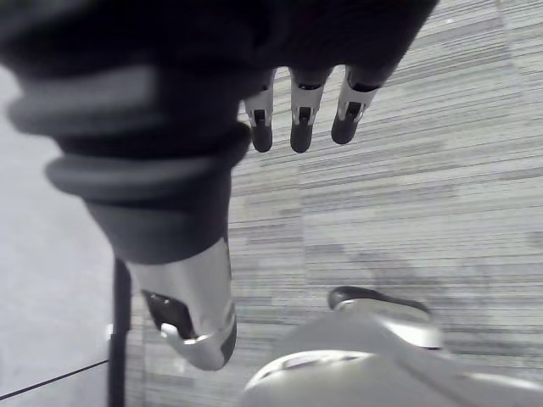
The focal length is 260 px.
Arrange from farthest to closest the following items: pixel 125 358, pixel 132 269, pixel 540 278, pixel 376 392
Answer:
pixel 125 358 → pixel 540 278 → pixel 376 392 → pixel 132 269

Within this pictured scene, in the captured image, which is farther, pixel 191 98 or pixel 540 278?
pixel 540 278

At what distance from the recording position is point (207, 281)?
0.222 feet

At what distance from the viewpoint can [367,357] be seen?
0.205 meters

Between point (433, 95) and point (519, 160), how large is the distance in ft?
0.740

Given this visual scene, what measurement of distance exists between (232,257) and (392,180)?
455 millimetres

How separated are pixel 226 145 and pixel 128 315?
0.916 meters

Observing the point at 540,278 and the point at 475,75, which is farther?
the point at 475,75

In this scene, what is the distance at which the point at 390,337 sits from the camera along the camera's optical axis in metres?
0.236

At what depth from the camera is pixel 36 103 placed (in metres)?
0.041

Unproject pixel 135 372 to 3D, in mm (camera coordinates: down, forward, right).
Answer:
(486, 773, -395)

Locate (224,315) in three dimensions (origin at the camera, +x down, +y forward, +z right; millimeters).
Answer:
(31, 78, -13)

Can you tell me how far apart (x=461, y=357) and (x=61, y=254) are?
3.061ft

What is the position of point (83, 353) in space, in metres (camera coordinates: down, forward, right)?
(0.368, 0.664, -0.477)

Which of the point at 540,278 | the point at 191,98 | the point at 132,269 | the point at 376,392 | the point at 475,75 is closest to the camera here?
the point at 191,98

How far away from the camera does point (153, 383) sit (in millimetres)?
746

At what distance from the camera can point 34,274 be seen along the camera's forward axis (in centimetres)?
59.8

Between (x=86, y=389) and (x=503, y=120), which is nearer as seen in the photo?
(x=503, y=120)

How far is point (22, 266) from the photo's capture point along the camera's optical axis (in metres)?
0.578

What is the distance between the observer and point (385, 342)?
0.730 ft

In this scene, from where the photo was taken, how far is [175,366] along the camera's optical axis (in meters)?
0.727

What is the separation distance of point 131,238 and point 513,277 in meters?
0.667
